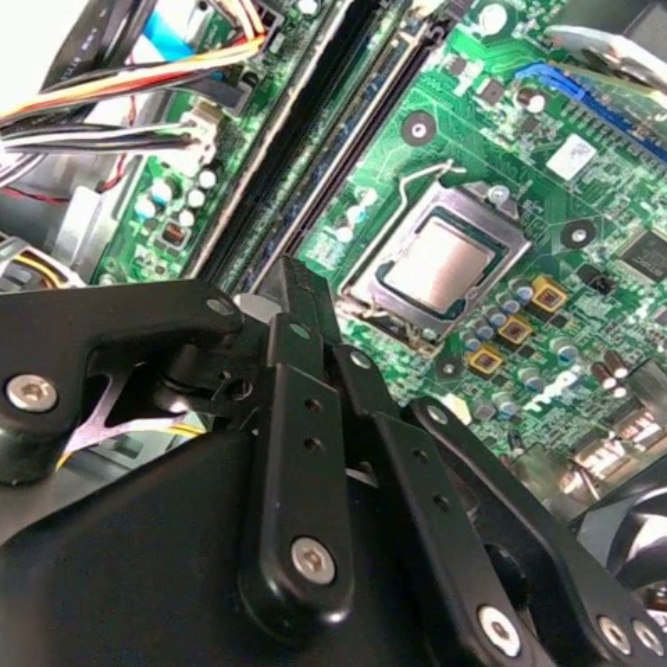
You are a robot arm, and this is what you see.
Would the CPU socket located at (443, 250) make it through a 0.03 m-wide passage? (Y/N) N
